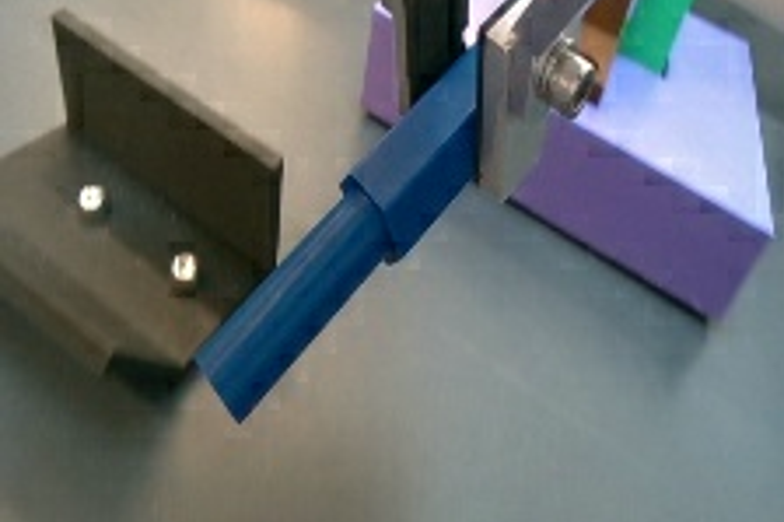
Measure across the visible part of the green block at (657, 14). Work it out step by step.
True span: about 2.7 cm
Opposite edges: (638, 6), (680, 24)
Span in pixels = sqrt((680 - 638)^2 + (24 - 6)^2) = 46 px
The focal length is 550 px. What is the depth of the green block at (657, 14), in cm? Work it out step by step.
Distance = focal length * true span / span in pixels = 550 * 2.7 / 46 = 32.3 cm
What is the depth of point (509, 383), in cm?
24.7
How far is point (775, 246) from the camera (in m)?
0.380
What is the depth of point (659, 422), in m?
0.257
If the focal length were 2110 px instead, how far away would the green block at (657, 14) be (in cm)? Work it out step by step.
Distance = focal length * true span / span in pixels = 2110 * 2.7 / 46 = 123.8 cm
